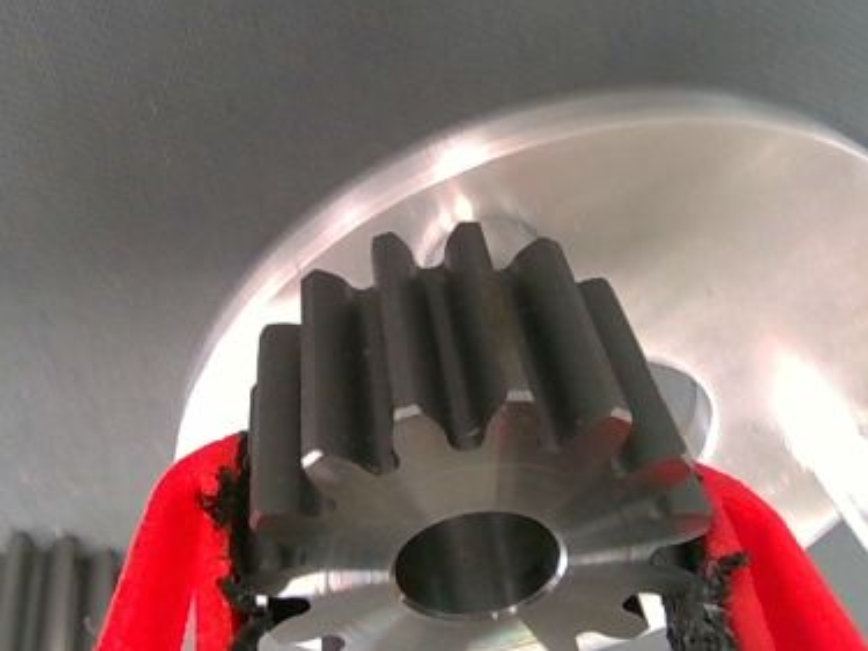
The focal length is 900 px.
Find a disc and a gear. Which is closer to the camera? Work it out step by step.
Disc: at (776, 262), depth ≈ 14.0 cm
Gear: at (473, 483), depth ≈ 7.5 cm
Compare the depths: 7.5 < 14.0
Answer: gear
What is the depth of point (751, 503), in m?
0.08
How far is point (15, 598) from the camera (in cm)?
14.7
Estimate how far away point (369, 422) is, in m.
0.08
